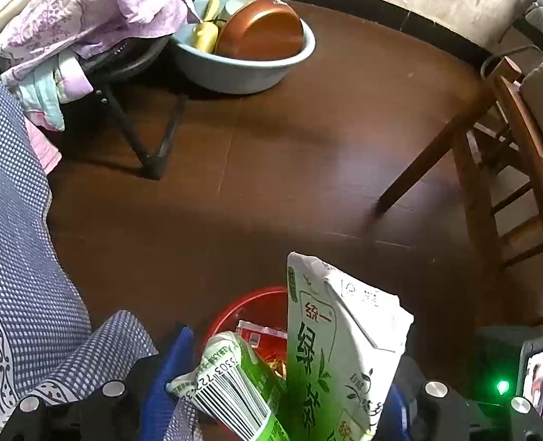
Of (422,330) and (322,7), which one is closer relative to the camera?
(422,330)

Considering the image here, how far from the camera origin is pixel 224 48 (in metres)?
0.61

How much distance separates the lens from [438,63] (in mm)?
1094

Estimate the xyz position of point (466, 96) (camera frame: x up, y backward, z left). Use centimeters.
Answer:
(53.7, -101.7, -79.8)

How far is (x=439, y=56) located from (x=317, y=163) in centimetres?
103.3

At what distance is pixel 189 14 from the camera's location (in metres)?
0.48

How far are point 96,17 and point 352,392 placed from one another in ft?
1.38

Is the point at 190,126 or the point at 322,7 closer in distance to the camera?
the point at 190,126

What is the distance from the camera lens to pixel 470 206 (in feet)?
1.21

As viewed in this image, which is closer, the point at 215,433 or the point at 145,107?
the point at 215,433

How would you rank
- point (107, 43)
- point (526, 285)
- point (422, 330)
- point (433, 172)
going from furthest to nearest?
1. point (433, 172)
2. point (422, 330)
3. point (107, 43)
4. point (526, 285)

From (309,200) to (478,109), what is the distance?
0.39 m

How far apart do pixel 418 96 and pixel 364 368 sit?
1088 millimetres

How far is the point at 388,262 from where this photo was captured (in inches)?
24.31

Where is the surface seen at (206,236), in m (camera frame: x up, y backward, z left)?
(-0.029, -0.577, 0.124)

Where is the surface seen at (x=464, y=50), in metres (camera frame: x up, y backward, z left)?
(0.873, -1.133, -0.939)

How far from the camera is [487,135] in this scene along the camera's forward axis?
0.42 metres

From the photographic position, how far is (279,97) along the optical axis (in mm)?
777

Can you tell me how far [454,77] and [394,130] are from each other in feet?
2.12

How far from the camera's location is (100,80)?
0.36 m

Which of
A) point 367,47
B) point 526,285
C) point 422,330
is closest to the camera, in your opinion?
point 526,285

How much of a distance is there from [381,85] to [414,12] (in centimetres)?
59.4

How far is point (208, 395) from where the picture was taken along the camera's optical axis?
75 millimetres
